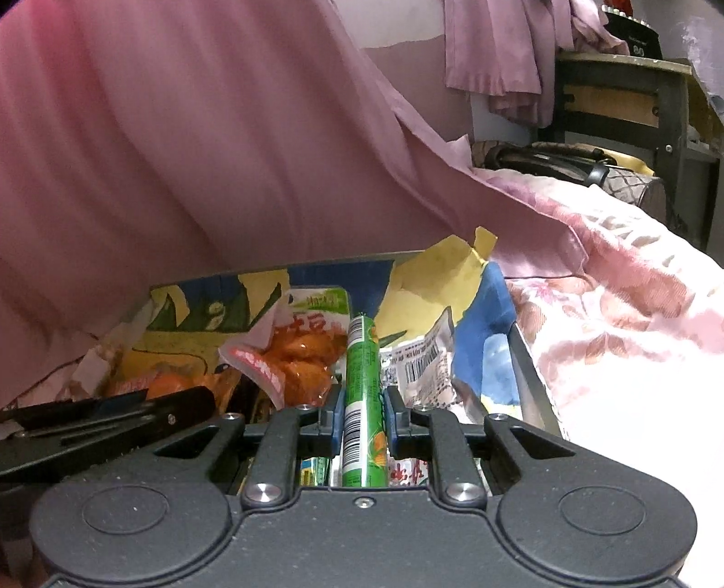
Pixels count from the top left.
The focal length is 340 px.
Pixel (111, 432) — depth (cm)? 8 centimetres
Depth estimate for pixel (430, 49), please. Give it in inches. 19 inches
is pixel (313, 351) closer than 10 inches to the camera yep
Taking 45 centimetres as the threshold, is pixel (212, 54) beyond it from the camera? nope
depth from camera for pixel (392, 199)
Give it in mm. 359 millimetres
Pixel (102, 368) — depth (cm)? 21 centimetres
